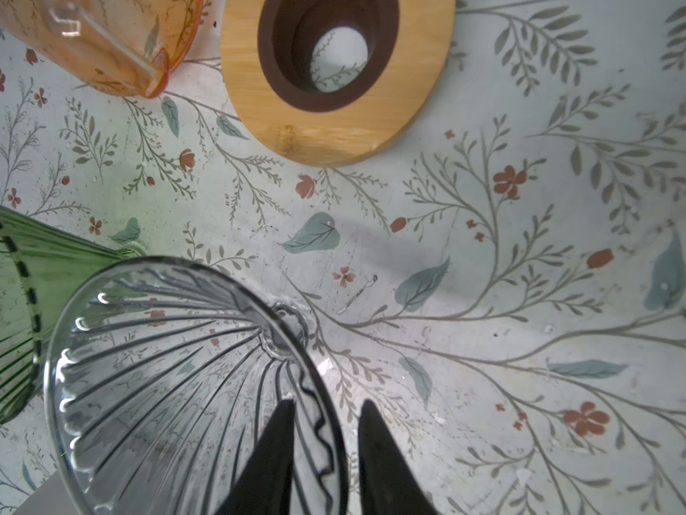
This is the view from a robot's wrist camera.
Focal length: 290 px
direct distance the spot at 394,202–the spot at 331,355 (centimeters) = 9
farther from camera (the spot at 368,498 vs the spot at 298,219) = spot at 298,219
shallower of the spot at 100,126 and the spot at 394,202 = spot at 394,202
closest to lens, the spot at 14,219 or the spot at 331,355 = spot at 14,219
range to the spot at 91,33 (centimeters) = 10
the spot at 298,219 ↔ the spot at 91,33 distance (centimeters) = 10
